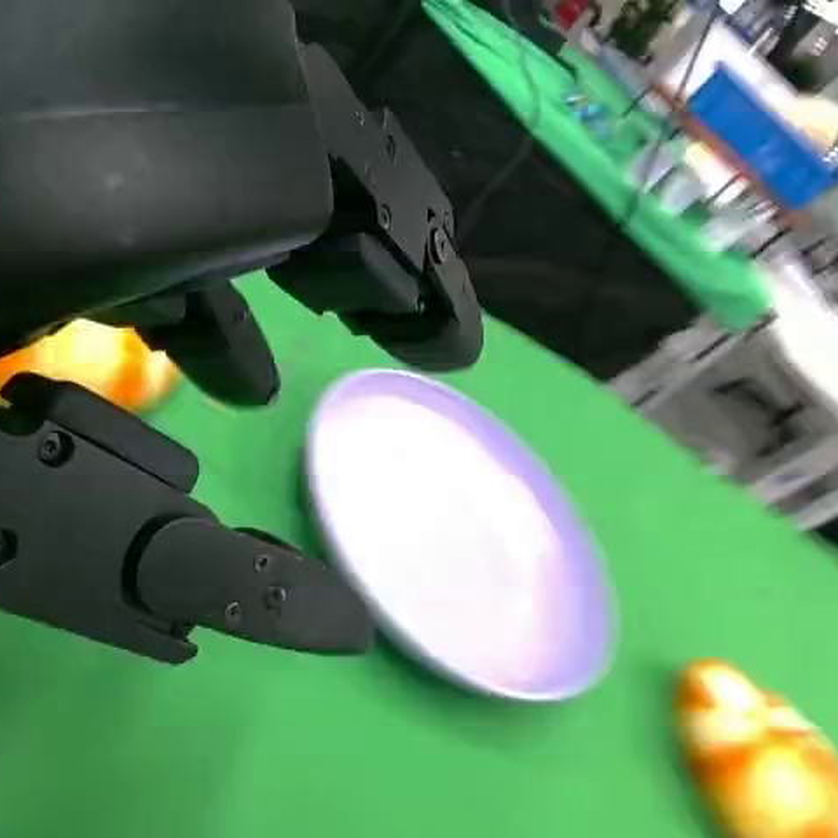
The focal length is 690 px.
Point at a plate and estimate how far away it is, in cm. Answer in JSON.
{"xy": [479, 559], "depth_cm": 37.4}
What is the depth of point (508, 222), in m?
0.978
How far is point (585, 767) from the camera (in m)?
0.322
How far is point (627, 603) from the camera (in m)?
0.431
